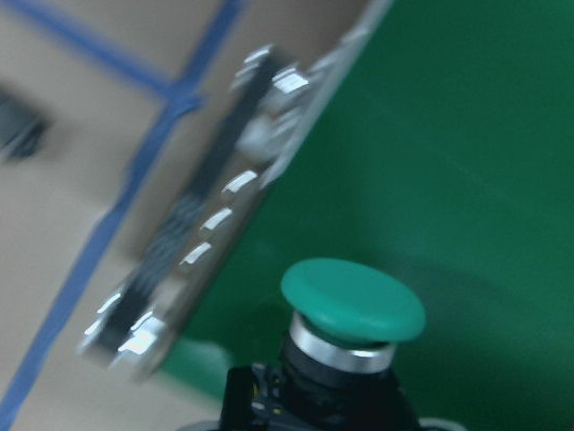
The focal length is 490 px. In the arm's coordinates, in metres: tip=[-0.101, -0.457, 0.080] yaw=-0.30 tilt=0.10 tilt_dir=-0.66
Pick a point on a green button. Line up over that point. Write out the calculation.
Green button: pixel (349, 299)
Going straight down, the gripper lands at: (309, 398)
Error right in the image ≈ 0.006 m
Error up in the image ≈ 0.041 m
Image right, in the arm's axes = (cos(yaw), sin(yaw)) = (cos(-0.30), sin(-0.30)) = (0.955, -0.296)
Image up, in the arm's axes = (-sin(yaw), cos(yaw)) = (0.296, 0.955)
Move = error right × image right + error up × image up = 0.006 × (0.955, -0.296) + 0.041 × (0.296, 0.955) = (0.018, 0.037) m
Target = tip + move = (-0.101, -0.457) + (0.018, 0.037) = (-0.083, -0.420) m
Distance to move = √(0.018² + 0.037²) = 0.041 m
Lined up before the move (within 0.02 m)? 0.041 ≥ 0.02, so no
